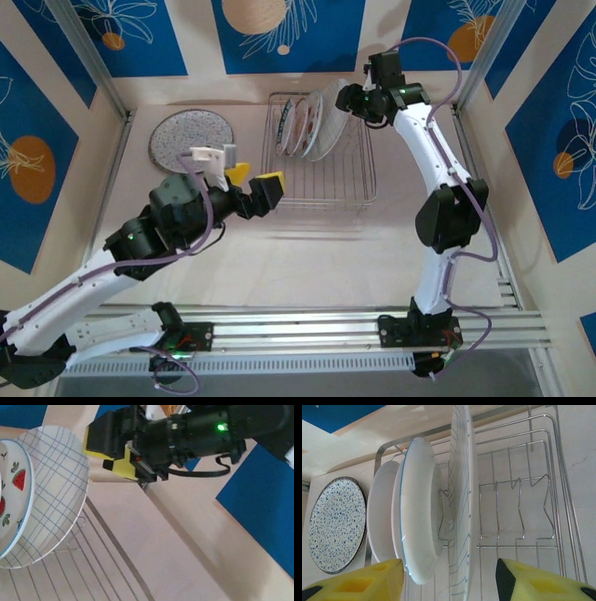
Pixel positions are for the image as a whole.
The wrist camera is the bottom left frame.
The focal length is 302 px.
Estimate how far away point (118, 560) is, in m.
0.665
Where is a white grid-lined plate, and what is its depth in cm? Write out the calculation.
Location: (55, 489)
Endpoints: (34, 562), (60, 427)
Apparent span = sqrt((60 - 34)^2 + (562 - 427)^2) = 137 px
Real span ≈ 23.0 cm
Distance from the camera = focal length * real span / apparent span = 302 * 23.0 / 137 = 50.7 cm
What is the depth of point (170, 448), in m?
0.355
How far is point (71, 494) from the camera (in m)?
0.460
